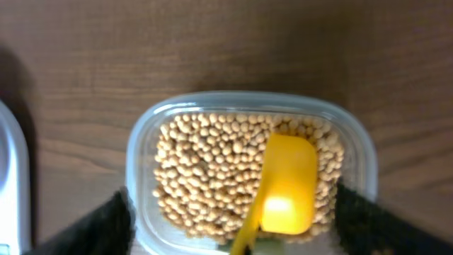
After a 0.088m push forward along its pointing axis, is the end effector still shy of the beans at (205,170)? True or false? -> false
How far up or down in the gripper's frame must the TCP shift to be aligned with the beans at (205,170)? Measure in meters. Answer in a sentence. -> Go 0.026m down.
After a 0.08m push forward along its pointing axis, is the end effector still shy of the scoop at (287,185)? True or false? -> false
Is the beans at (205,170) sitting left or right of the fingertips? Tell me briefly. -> Hmm, left.
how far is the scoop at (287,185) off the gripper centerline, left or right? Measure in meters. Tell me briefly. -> Maybe 0.039m to the right.
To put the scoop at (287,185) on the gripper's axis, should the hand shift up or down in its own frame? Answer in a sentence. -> The gripper should go down.
